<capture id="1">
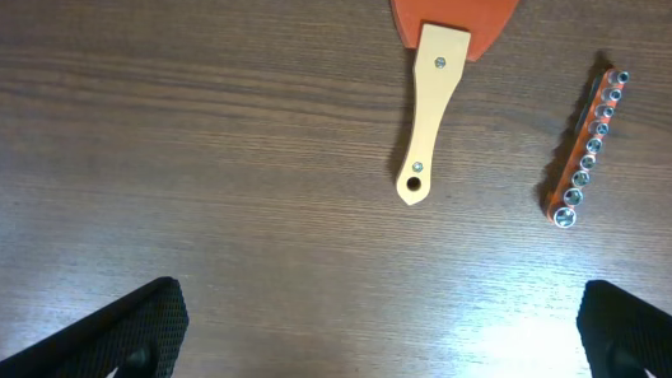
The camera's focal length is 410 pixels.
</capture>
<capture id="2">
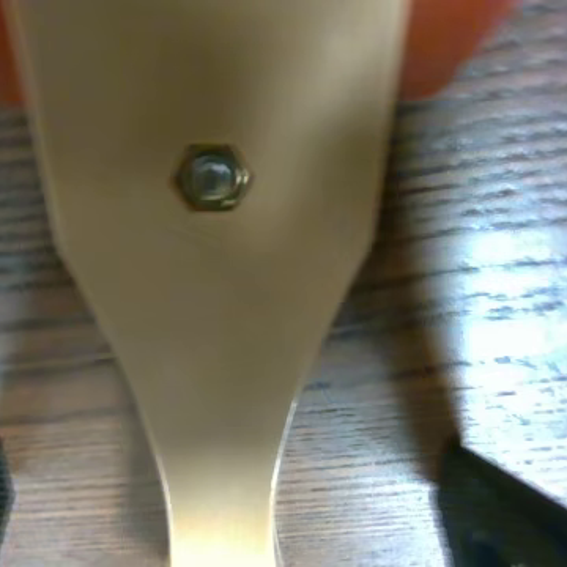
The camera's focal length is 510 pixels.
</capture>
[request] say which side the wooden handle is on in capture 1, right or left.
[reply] Right.
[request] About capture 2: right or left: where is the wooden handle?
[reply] Left.
